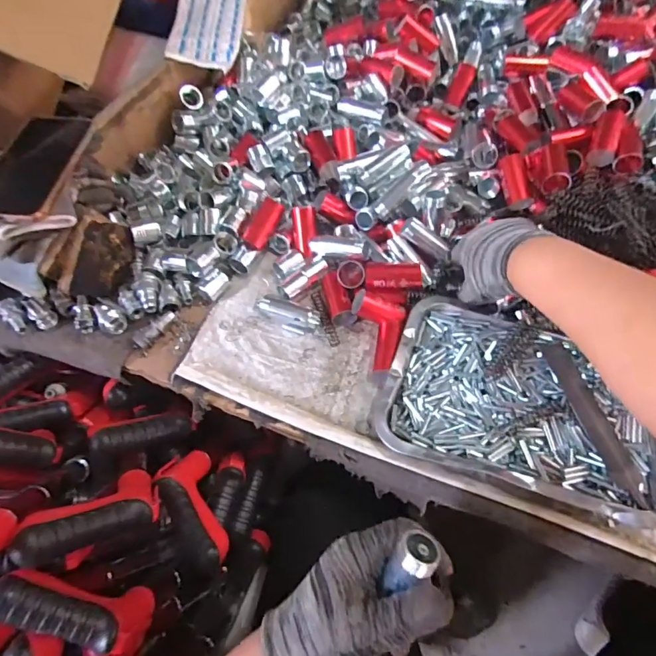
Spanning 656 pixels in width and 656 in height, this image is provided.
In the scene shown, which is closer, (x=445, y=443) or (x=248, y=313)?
(x=445, y=443)

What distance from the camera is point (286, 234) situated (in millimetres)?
568

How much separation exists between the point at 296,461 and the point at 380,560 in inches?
10.80

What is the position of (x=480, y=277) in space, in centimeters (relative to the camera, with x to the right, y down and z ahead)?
(15.4, -5.1, 45.2)

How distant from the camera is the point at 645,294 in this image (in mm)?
305

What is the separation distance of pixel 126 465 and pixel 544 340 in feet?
1.574

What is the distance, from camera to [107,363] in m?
0.506

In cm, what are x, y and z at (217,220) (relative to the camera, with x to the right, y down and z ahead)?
(-14.0, -13.6, 56.5)

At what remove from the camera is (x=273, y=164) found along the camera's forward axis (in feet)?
1.937

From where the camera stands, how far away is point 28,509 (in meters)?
0.433

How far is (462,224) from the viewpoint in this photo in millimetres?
568

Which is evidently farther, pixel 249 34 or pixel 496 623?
pixel 496 623

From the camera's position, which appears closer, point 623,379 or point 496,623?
point 623,379

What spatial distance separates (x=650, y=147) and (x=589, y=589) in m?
0.798

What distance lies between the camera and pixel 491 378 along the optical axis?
0.453 metres

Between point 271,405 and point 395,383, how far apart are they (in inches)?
5.09

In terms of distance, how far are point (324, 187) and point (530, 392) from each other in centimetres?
35.3

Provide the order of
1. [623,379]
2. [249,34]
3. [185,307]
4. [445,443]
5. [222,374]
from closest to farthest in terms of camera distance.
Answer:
[623,379]
[445,443]
[222,374]
[185,307]
[249,34]

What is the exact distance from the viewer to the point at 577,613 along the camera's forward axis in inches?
33.68

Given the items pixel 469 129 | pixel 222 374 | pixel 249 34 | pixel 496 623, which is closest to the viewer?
pixel 222 374

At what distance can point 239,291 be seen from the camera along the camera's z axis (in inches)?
21.76

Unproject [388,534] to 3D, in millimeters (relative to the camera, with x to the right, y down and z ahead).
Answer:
(41, 141, 304)

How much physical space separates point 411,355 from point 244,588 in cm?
40.2
